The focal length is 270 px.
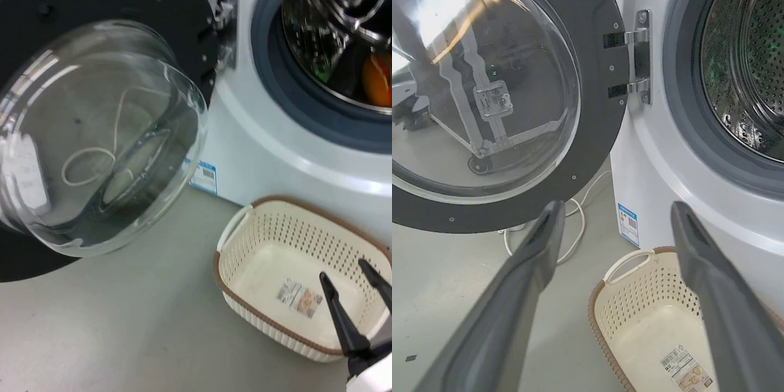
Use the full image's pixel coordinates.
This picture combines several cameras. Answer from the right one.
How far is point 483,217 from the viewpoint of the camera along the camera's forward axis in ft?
1.53

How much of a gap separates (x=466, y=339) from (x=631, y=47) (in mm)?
450

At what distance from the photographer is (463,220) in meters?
0.45

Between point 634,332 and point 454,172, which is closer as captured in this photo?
point 454,172

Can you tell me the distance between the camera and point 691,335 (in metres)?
0.52

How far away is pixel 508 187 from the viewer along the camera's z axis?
0.38 metres

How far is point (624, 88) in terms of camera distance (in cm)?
43.3

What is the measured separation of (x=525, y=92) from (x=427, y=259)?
735mm

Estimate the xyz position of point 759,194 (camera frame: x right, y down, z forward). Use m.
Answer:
(0.248, -0.002, 0.365)

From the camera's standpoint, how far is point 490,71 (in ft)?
1.04

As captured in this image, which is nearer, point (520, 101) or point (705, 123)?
point (520, 101)

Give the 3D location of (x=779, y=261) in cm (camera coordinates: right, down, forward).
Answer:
(27.6, 9.5, 35.9)

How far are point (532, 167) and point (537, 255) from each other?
30.1 cm

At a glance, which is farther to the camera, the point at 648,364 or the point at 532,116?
the point at 648,364

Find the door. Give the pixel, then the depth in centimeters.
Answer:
(448,102), 32.8 centimeters

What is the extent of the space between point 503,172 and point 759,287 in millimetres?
434

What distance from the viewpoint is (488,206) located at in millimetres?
458

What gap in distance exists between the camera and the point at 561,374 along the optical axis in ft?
1.68
